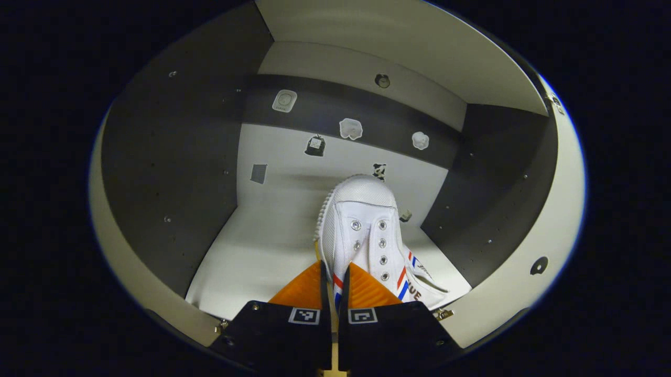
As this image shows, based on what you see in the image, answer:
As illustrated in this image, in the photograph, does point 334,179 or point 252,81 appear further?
point 334,179

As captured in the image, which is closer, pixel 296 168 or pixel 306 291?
pixel 306 291

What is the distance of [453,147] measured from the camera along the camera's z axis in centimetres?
33.5

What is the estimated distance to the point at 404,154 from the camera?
33.4 centimetres

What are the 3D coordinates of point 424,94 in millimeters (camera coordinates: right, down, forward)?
(193, -237, 266)

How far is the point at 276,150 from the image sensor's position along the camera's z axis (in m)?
0.298

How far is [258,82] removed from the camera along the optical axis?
22.5 centimetres

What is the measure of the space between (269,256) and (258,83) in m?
0.352

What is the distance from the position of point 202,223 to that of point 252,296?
0.131 metres

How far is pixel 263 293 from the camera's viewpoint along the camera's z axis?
0.177 m

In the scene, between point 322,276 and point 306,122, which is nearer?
point 322,276

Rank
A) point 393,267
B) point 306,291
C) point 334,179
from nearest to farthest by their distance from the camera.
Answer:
point 306,291 < point 393,267 < point 334,179

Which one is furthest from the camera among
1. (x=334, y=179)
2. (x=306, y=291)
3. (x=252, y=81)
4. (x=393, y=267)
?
(x=334, y=179)

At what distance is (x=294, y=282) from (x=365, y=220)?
9.5cm

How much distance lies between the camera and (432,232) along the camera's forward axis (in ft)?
1.278

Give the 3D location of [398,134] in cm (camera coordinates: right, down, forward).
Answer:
(13.0, -13.2, 31.1)

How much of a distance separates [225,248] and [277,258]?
91mm

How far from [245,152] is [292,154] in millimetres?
97

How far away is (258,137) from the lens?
0.280 meters

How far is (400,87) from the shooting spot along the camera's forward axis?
0.258 m

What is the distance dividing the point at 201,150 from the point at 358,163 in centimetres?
27.8

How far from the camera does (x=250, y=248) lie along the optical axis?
243 millimetres

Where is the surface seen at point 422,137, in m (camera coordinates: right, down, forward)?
(0.191, -0.134, 0.318)
